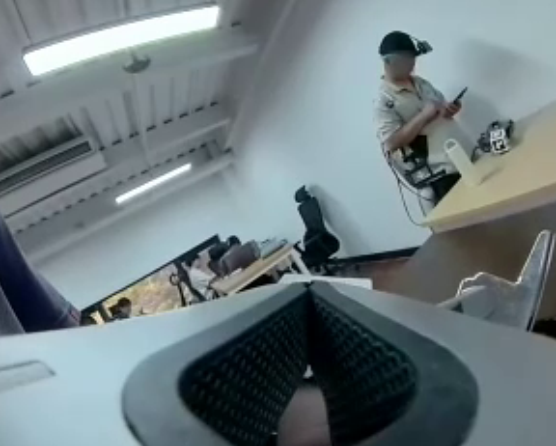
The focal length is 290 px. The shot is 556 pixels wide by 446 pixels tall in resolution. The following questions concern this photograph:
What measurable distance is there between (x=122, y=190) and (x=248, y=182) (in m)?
2.032

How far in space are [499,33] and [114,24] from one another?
2046 millimetres

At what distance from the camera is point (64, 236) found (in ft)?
13.447

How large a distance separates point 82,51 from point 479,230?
1.884 meters

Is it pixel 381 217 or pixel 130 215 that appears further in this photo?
pixel 130 215

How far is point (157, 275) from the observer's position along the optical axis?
4709 millimetres

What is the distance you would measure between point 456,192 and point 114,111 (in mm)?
3193

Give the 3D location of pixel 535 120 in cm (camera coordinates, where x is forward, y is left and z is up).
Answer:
(101.9, -122.4, 41.2)

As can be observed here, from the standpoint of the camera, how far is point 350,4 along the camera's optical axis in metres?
1.608

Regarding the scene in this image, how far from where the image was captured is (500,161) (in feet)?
3.113

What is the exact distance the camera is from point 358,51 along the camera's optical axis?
5.940 feet

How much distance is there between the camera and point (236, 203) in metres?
5.174

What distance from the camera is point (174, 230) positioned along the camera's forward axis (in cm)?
481.0

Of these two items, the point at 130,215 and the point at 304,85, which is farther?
the point at 130,215

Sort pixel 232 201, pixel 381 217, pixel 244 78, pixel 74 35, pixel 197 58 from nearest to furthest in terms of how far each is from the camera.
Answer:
1. pixel 74 35
2. pixel 197 58
3. pixel 381 217
4. pixel 244 78
5. pixel 232 201

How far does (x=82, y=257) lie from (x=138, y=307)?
1.146 m

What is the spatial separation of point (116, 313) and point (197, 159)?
271.7 centimetres

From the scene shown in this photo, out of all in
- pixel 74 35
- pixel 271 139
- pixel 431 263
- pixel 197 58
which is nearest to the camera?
pixel 431 263

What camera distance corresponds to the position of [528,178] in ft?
2.225

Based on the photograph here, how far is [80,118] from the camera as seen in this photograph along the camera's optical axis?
256.5cm

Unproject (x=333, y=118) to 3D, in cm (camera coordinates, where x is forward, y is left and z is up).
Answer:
(243.5, -48.4, 91.3)

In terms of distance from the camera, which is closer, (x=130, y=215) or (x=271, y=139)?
(x=271, y=139)

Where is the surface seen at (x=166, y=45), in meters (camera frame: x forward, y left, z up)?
(2.191, 1.029, 1.496)
